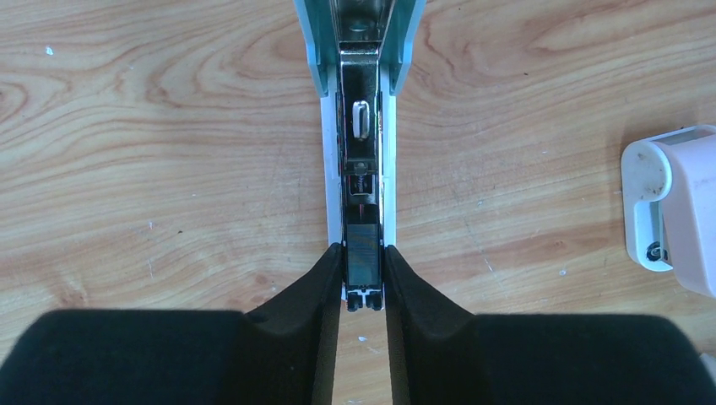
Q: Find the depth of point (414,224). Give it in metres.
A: 0.168 m, roughly.
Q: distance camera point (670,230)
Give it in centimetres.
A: Looks like 14.5 cm.
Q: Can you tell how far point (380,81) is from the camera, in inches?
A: It's roughly 5.0 in from the lens.
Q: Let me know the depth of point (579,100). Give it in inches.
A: About 6.1 in from the camera.
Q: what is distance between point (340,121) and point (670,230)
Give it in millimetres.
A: It's about 139 mm.
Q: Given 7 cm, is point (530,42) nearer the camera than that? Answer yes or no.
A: No
